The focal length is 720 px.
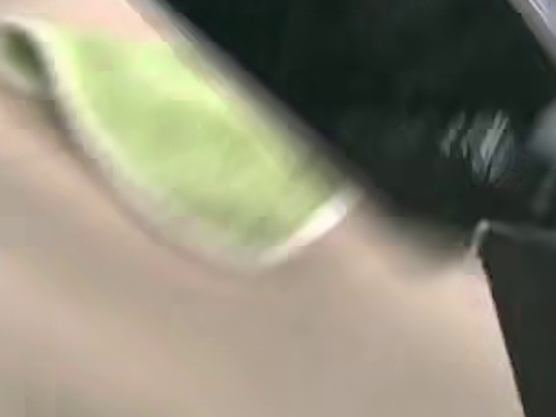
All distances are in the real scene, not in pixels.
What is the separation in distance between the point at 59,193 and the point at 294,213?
11.8 centimetres

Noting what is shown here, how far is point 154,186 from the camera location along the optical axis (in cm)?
32.2

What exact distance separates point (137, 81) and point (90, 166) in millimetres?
69

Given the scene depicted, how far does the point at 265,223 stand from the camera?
1.126 ft

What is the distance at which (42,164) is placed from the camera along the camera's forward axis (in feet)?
1.008

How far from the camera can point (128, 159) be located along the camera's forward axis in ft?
1.060

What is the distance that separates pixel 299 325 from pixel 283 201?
0.242 ft

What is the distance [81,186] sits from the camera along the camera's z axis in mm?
310

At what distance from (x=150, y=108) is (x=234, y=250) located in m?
0.089

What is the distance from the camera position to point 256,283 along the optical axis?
318mm

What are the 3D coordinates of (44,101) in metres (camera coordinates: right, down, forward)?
(-0.113, -0.053, 0.339)

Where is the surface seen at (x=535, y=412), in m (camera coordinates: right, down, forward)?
(0.031, 0.025, 0.092)

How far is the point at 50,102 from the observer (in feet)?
1.114

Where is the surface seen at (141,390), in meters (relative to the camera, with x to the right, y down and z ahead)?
(-0.047, 0.062, 0.243)

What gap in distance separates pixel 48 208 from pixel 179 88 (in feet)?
0.403

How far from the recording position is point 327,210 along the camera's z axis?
1.237ft

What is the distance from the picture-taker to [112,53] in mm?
390

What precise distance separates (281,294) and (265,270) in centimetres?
1.3
